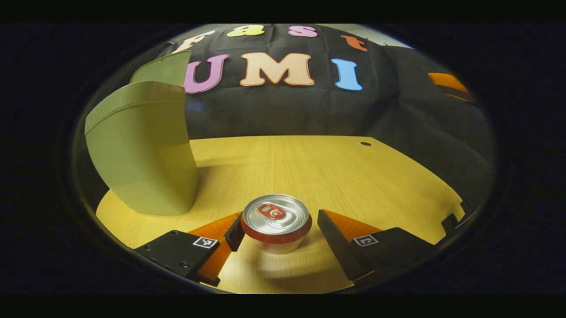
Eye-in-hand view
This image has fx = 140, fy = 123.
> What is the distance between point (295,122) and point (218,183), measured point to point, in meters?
0.552
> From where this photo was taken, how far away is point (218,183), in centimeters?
30.1
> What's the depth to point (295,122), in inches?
28.2
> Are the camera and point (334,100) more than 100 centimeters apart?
No.
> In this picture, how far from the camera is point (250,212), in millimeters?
122
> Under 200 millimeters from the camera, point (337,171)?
No.
